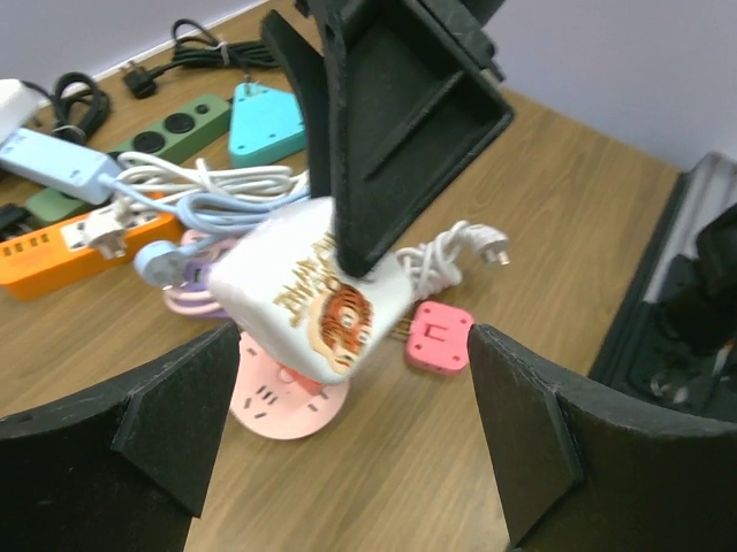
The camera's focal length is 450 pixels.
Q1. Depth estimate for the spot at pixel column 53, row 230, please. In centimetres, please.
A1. 42.3 cm.

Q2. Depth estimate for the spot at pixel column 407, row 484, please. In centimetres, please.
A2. 35.8 cm.

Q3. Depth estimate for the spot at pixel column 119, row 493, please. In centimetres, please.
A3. 8.1 cm.

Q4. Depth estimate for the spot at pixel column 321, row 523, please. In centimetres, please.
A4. 33.7 cm.

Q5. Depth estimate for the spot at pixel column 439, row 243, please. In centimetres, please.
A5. 42.4 cm.

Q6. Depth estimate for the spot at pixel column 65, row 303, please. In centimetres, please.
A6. 41.5 cm.

